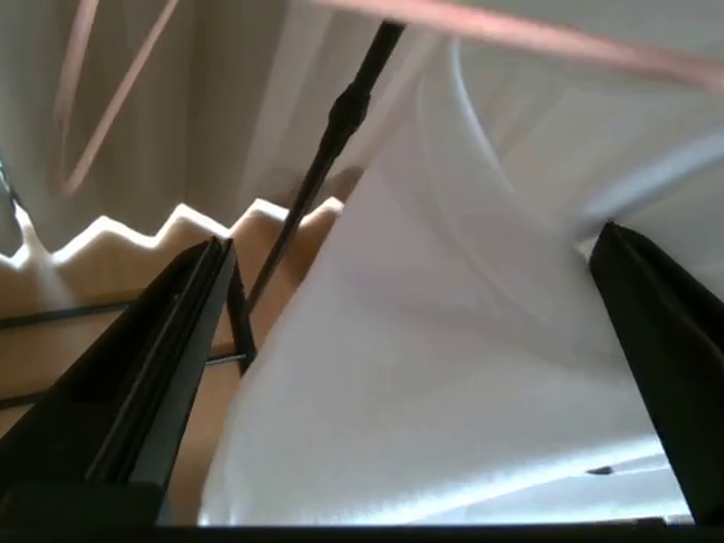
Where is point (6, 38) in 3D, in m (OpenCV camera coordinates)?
(-0.496, -0.326, 0.695)

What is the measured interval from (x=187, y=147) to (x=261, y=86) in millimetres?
228

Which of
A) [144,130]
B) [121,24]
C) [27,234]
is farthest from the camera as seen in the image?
[27,234]

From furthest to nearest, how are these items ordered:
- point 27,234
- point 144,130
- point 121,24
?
point 27,234
point 144,130
point 121,24

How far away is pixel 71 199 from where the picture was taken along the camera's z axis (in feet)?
3.53

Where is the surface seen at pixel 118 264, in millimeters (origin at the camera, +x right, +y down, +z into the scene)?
(-595, -16, 1212)

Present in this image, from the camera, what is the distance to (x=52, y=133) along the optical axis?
888 mm

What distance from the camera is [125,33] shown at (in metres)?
0.73

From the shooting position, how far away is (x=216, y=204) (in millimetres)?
1247

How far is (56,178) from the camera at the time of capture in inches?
39.53

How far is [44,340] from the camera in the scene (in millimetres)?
1087

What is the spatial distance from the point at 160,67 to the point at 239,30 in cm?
14.7

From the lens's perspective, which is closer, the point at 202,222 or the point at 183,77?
the point at 183,77

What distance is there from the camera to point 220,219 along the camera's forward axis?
132.4 centimetres

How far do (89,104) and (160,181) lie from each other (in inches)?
10.22

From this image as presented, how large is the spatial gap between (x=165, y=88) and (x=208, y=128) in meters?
0.13

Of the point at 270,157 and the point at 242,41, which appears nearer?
the point at 242,41

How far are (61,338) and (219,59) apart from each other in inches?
28.31

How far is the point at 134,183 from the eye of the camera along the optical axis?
3.528 ft

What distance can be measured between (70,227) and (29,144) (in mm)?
294

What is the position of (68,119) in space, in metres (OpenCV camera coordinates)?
(-0.515, -0.267, 0.871)

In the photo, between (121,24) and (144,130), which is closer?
(121,24)

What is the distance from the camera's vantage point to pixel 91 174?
1.02 m
